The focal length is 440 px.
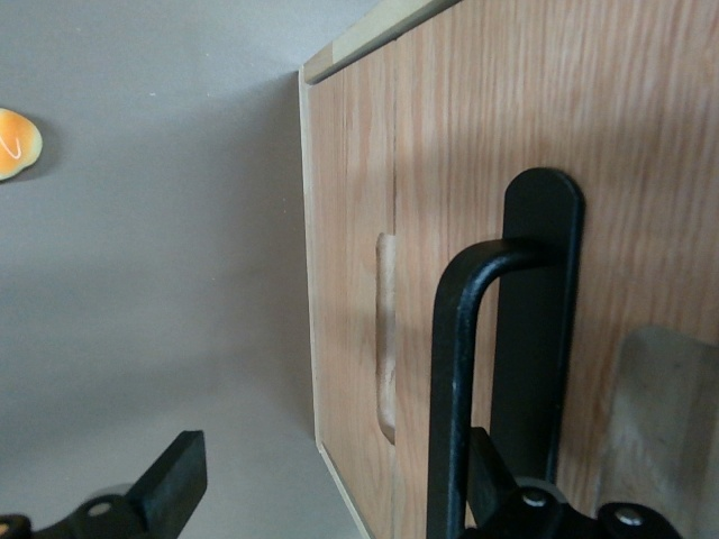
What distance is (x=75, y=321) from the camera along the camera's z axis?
313mm

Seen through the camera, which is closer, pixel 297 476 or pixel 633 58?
pixel 633 58

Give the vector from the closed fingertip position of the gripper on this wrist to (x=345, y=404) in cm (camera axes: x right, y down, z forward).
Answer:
(-0.1, 4.4, 16.3)

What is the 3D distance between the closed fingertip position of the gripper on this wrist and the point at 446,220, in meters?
0.09

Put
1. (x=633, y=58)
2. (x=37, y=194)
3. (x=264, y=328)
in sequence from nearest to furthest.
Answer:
1. (x=633, y=58)
2. (x=37, y=194)
3. (x=264, y=328)

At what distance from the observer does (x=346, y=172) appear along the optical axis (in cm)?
27.1

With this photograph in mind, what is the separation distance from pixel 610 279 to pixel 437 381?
2.14 inches

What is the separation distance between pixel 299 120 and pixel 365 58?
5.06 inches

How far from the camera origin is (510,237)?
137 mm

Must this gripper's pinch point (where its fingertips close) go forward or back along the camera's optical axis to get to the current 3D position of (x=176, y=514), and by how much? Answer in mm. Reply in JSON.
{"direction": "back", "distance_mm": 40}

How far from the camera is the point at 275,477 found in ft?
1.34

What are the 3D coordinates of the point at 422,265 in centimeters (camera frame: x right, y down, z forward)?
(2.7, -0.5, 19.6)

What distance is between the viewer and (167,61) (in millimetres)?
300

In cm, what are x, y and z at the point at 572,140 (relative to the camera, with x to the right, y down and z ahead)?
(5.6, -3.6, 11.5)

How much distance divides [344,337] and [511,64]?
0.717 feet

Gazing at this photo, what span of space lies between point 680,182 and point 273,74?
304 millimetres

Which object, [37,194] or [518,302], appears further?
[37,194]

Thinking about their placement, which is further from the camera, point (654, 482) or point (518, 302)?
point (518, 302)

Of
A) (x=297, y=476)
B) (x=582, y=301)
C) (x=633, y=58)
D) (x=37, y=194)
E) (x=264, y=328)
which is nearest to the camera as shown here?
(x=633, y=58)

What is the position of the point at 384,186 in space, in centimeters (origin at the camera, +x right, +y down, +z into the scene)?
(1.1, -4.6, 22.4)

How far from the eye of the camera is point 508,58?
0.437 ft

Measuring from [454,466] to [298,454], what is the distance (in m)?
0.32

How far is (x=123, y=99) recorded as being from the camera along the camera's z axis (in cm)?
29.5

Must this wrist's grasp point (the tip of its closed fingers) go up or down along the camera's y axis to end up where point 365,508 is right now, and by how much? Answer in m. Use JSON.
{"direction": "down", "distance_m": 0.111}

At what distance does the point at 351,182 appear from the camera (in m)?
0.27

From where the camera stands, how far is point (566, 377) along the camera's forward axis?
127mm

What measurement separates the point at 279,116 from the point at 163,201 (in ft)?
0.36
